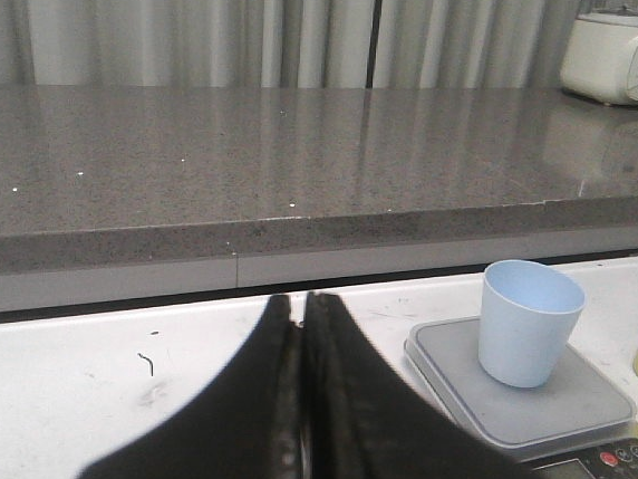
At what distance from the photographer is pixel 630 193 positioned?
0.711 meters

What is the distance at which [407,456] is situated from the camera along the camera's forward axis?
0.065m

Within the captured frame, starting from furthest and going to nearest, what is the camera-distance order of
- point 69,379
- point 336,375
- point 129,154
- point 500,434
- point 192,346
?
point 129,154, point 192,346, point 69,379, point 500,434, point 336,375

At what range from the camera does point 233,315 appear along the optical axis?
58.2cm

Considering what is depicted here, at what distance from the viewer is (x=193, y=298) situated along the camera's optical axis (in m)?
0.603

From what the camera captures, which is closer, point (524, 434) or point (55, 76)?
point (524, 434)

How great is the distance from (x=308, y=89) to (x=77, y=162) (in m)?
0.591

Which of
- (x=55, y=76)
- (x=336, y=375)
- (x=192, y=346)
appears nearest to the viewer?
(x=336, y=375)

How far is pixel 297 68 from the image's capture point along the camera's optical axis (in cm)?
117.7

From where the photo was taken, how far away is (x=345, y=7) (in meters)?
1.131

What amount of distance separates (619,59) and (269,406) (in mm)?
1263

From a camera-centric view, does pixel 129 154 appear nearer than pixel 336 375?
No

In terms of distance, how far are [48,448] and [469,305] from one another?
0.435 m

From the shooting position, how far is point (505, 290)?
1.516ft

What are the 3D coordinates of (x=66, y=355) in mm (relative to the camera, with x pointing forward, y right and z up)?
(508, -232, -106)

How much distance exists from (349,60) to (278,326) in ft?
3.772

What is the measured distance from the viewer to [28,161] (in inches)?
26.58

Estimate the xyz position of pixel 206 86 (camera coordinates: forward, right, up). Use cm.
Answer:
(113.1, -23.6, 32.1)

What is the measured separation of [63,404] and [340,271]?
316mm

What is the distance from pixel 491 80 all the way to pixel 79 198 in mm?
1049

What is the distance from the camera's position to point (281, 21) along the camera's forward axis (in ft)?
3.646

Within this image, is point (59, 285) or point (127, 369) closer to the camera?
point (127, 369)

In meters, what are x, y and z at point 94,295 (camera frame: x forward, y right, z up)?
(0.567, -0.232, -0.057)
